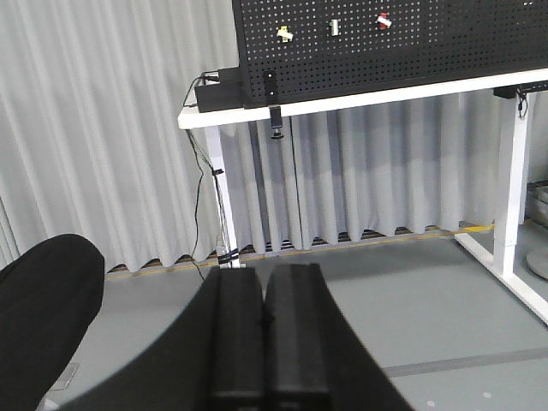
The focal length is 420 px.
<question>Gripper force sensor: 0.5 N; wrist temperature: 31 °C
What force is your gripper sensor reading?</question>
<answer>0.5 N</answer>
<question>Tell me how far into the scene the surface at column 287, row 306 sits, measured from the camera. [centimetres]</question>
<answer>9.2 centimetres</answer>
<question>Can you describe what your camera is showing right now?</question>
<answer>I see a white-topped table with a black perforated board above it, standing on a grey floor in front of grey curtains, with dark gripper parts in the foreground.</answer>
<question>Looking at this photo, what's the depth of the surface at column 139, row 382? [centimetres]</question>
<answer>6.9 centimetres</answer>
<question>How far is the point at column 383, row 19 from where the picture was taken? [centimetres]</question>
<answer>106.6 centimetres</answer>
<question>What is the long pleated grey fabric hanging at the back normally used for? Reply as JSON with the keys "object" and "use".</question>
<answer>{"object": "curtain", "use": "screening off or dividing a space"}</answer>
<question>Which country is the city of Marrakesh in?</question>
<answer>Marrakesh is in Morocco.</answer>
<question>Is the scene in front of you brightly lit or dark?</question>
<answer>It is fairly evenly and brightly lit, though the gripper parts in the foreground look very dark.</answer>
